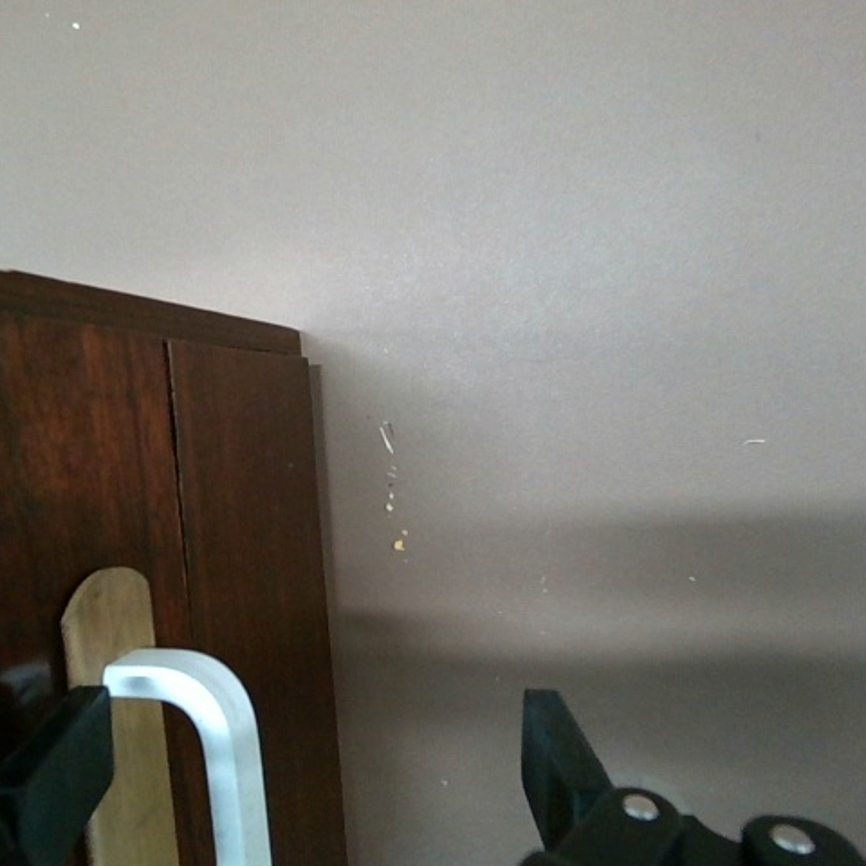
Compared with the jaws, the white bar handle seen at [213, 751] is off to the left.
